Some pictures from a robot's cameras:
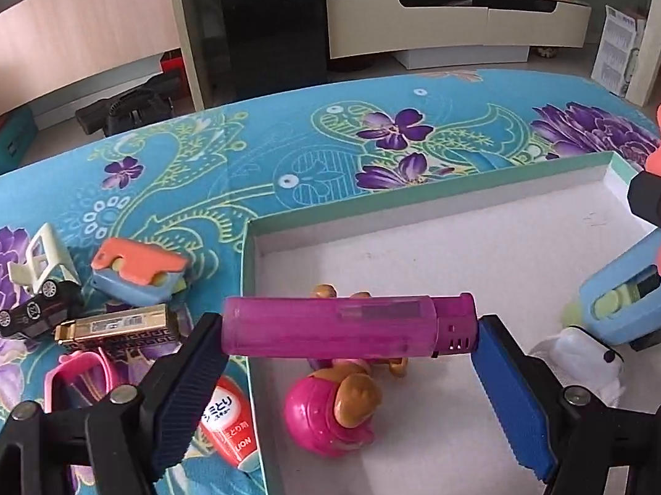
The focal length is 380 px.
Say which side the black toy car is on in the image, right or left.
left
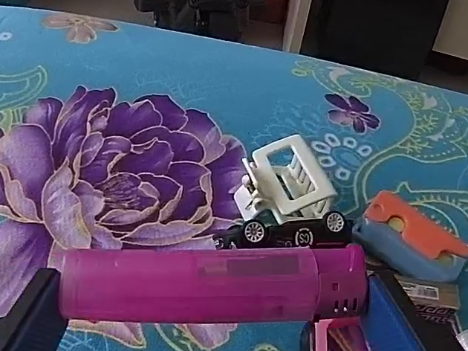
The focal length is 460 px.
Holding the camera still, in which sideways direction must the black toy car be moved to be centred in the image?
left
